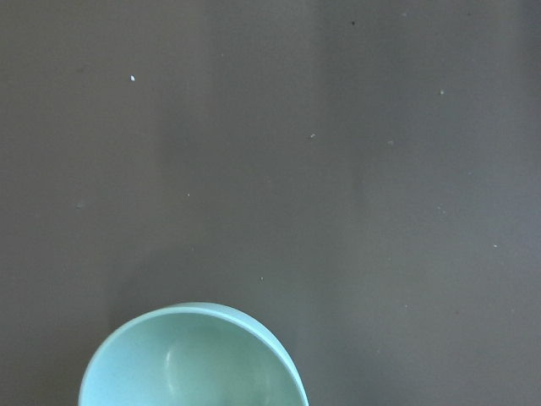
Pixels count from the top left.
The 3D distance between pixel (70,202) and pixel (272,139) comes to 5.9 inches.
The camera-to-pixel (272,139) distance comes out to 10.1 inches.
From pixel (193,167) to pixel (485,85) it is 7.5 inches.
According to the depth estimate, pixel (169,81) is 10.3 inches from the camera.
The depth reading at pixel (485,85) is 9.4 inches.
